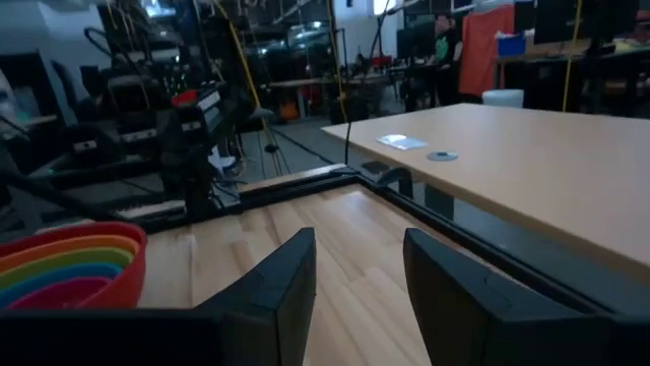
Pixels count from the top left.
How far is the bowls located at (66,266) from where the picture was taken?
0.417 m
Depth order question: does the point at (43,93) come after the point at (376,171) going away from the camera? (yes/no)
yes
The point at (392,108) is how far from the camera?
4.999 m
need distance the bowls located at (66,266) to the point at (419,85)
4.536 m
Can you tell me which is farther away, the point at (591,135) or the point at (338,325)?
the point at (591,135)
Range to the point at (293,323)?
0.072 m
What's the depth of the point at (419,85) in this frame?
4.419 m
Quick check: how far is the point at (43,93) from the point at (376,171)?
3.103 m
